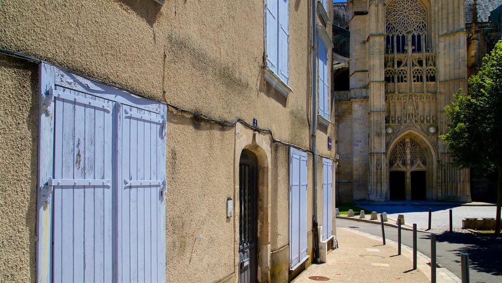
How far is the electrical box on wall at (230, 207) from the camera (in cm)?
500.4
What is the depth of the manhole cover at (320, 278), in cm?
778.1
